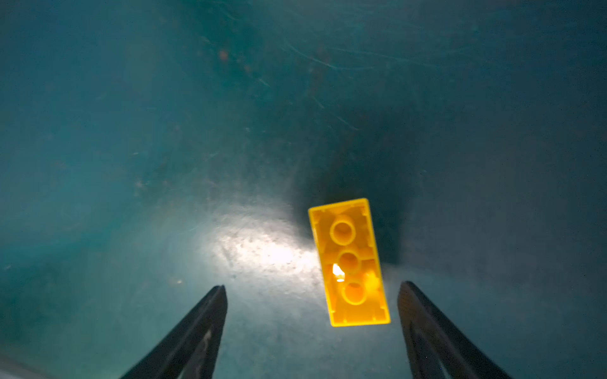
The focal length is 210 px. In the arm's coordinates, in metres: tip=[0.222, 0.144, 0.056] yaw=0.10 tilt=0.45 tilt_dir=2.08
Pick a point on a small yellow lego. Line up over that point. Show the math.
Small yellow lego: pixel (342, 225)
Going straight down, the gripper lands at: (320, 276)
Error right in the image ≈ 0.012 m
Error up in the image ≈ 0.027 m
Image right, in the arm's axes = (cos(yaw), sin(yaw)) = (cos(0.10), sin(0.10)) = (0.995, 0.100)
Image up, in the arm's axes = (-sin(yaw), cos(yaw)) = (-0.100, 0.995)
Move = error right · image right + error up · image up = 0.012 · (0.995, 0.100) + 0.027 · (-0.100, 0.995) = (0.009, 0.028) m
Target = tip + move = (0.222, 0.144) + (0.009, 0.028) = (0.231, 0.172) m
Distance to move = √(0.009² + 0.028²) = 0.029 m
Lined up before the move (within 0.02 m)? 0.029 ≥ 0.02, so no
